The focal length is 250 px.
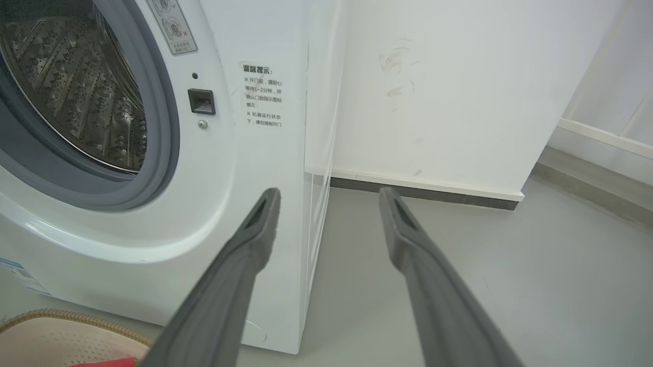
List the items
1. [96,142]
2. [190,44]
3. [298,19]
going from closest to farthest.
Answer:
1. [298,19]
2. [190,44]
3. [96,142]

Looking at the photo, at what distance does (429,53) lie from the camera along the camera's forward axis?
68.9 centimetres

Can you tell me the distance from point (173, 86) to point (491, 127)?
0.848 meters

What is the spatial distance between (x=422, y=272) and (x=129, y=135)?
2.401 feet

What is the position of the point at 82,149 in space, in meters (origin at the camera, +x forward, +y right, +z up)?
(0.410, -0.408, 0.052)

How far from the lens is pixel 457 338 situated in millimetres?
57

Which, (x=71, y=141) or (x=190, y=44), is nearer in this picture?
(x=190, y=44)

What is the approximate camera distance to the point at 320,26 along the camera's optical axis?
0.220m

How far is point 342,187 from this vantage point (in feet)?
3.197

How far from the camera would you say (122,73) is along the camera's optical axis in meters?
0.592

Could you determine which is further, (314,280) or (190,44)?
(314,280)

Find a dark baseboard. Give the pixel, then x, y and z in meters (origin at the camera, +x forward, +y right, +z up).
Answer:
(423, 191), at (0.925, 0.360, -0.040)

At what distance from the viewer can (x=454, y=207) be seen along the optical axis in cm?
91.5

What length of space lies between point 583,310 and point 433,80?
71.6cm

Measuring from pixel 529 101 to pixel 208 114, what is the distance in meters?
0.863

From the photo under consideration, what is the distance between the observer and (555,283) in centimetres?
66.3

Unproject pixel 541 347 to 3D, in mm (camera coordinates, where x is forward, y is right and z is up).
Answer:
(518, 468, -364)

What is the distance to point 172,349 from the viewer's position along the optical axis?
0.179ft
